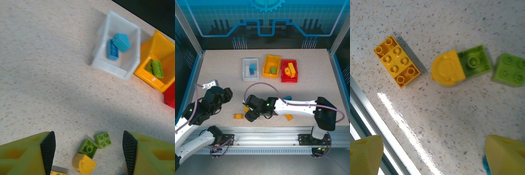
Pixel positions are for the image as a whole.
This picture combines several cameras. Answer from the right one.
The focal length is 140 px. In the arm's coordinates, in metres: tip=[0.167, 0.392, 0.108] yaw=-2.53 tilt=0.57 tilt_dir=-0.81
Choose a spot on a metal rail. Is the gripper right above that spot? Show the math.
Metal rail: pixel (354, 109)
Spot straight below the gripper: (440, 123)
Offset right in the image ~ -0.122 m
Offset up in the image ~ 0.018 m
Image right, in the arm's axes = (cos(yaw), sin(yaw)) = (cos(-2.53), sin(-2.53)) = (-0.819, -0.574)
Image up, in the arm's axes = (-sin(yaw), cos(yaw)) = (0.574, -0.819)
Move = offset right * image right + offset up * image up = -0.122 * (-0.819, -0.574) + 0.018 * (0.574, -0.819) = (0.110, 0.055) m
Target = tip + move = (0.167, 0.392) + (0.110, 0.055) = (0.277, 0.447) m
Distance to move = sqrt(0.110**2 + 0.055**2) = 0.123 m
Lined up (within 0.02 m)? 0.123 >= 0.02, so no
